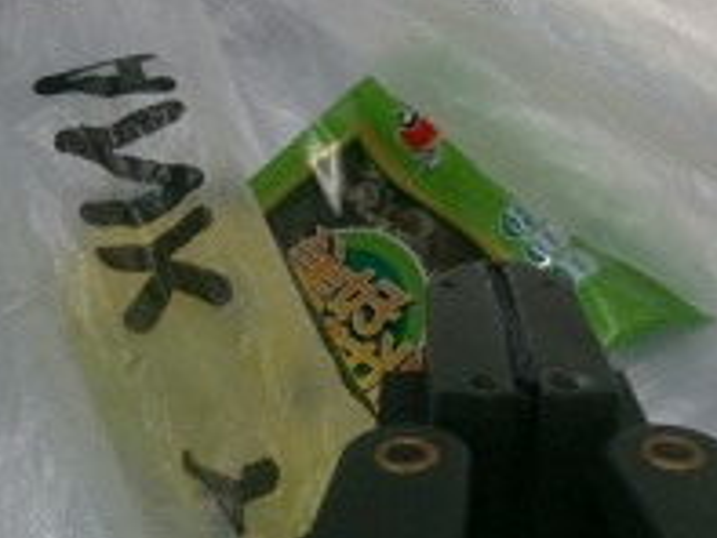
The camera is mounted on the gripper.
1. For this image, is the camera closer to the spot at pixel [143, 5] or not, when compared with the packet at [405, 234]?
no
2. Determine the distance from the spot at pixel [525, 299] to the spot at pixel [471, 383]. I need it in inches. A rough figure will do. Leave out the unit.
1
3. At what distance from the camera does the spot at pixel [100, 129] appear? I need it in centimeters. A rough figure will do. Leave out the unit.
29
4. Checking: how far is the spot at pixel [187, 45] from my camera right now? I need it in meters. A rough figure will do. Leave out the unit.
0.30
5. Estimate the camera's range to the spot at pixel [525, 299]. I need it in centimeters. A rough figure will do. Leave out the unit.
10
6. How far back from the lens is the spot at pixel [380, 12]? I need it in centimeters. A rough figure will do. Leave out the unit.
27
